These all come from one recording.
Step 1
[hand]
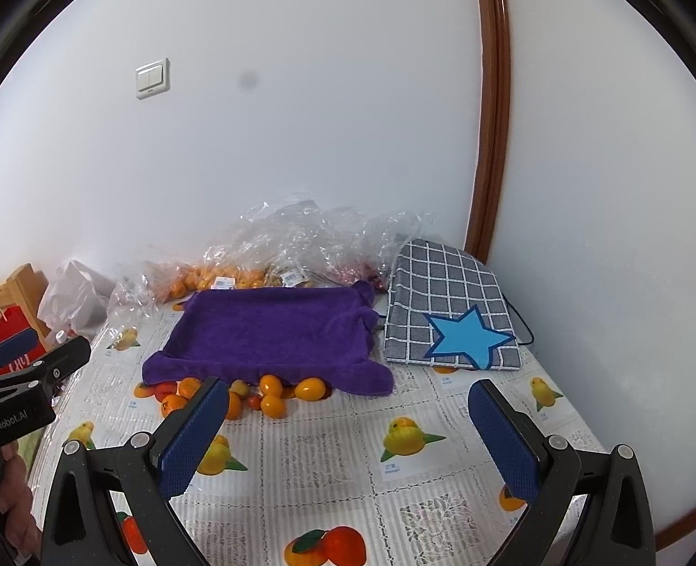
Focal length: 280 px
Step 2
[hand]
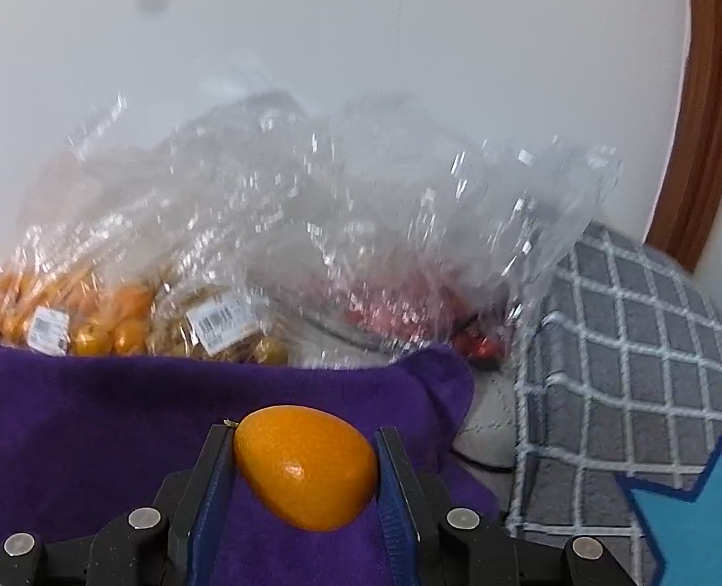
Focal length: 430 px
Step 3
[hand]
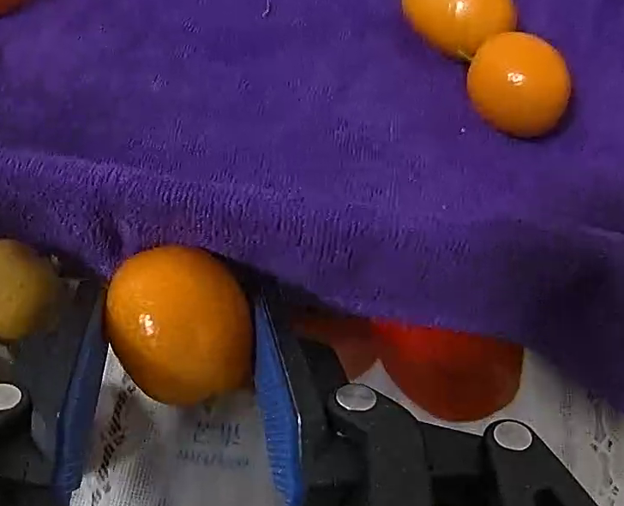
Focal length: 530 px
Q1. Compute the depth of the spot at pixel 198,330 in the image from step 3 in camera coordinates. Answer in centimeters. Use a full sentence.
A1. The distance between the lens and the spot at pixel 198,330 in the image from step 3 is 10.2 centimeters.

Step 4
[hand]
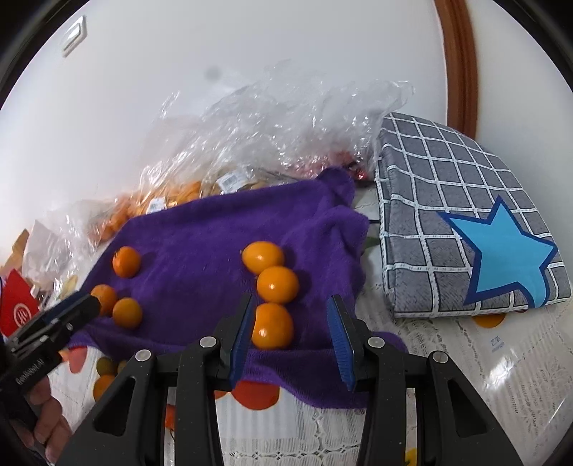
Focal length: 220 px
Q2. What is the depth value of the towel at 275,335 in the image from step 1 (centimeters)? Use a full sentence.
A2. The z-distance from the camera to the towel at 275,335 in the image from step 1 is 47.9 centimeters.

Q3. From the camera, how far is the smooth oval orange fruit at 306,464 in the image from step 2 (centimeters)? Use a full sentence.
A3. The camera is separated from the smooth oval orange fruit at 306,464 in the image from step 2 by 9.4 centimeters.

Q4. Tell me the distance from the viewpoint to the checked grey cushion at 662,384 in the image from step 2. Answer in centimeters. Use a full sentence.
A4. The checked grey cushion at 662,384 in the image from step 2 sits 23.8 centimeters from the camera.

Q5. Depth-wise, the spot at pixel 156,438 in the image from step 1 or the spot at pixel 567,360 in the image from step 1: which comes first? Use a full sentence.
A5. Comparing the spot at pixel 156,438 in the image from step 1 and the spot at pixel 567,360 in the image from step 1, the smaller distance from the camera belongs to the spot at pixel 156,438 in the image from step 1.

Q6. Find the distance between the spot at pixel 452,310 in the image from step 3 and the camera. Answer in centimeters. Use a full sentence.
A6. The z-distance from the camera to the spot at pixel 452,310 in the image from step 3 is 12.0 centimeters.

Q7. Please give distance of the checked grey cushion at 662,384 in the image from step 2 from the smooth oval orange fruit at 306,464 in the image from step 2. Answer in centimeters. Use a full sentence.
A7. From the checked grey cushion at 662,384 in the image from step 2 to the smooth oval orange fruit at 306,464 in the image from step 2 it is 26.7 centimeters.

